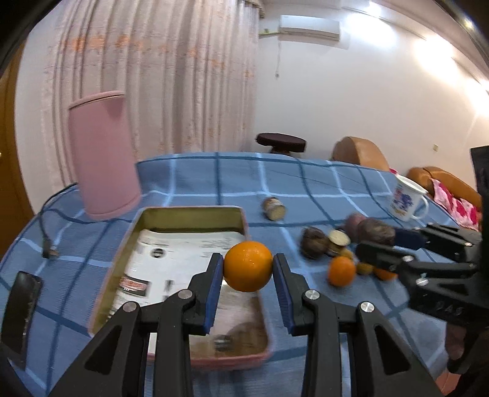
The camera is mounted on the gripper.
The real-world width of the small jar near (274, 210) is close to 0.046 meters.
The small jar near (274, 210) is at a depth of 0.316 meters.
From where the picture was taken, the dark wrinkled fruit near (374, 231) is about 0.129 meters away.
